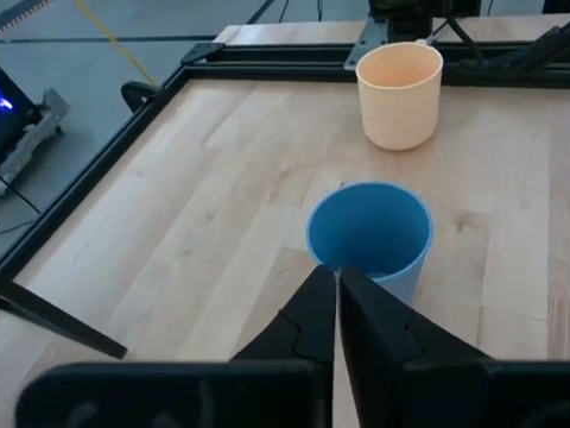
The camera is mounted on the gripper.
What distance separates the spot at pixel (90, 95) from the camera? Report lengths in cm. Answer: 264.4 cm.
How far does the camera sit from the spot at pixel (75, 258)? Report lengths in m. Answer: 0.454 m.
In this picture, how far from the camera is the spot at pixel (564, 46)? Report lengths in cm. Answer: 40.9 cm.
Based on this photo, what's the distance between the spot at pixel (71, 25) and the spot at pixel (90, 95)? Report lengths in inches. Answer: 61.7 in.
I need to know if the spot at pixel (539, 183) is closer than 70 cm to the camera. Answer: Yes.
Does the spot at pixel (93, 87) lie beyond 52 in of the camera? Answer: Yes.
